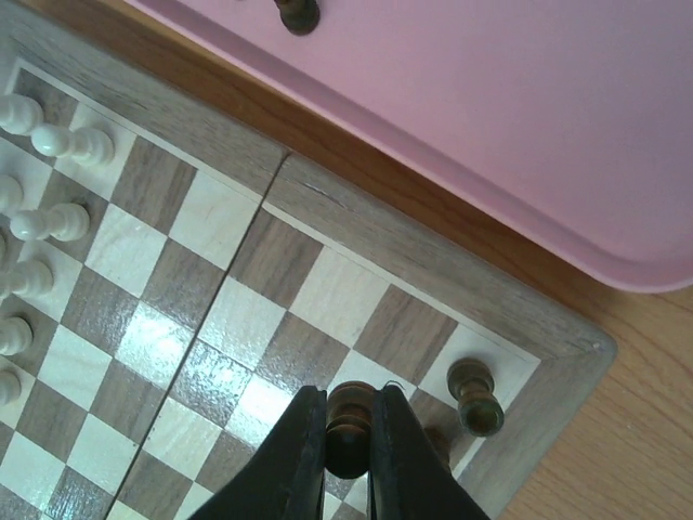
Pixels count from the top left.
**Question:** If I drew a straight line from the spot at pixel 21,115 to the spot at pixel 61,498, how long would it be? Report lengths in centimetres. Number only.
**Answer:** 17.5

**Question:** Give me the range from the camera to the spot at pixel 528,139. Report lengths in centimetres. Number only.
**Answer:** 16.8

**Question:** Taking depth into account, what's the distance between the spot at pixel 528,139 and the spot at pixel 525,497? Report lengths in centimetres. Number only.
**Answer:** 15.8

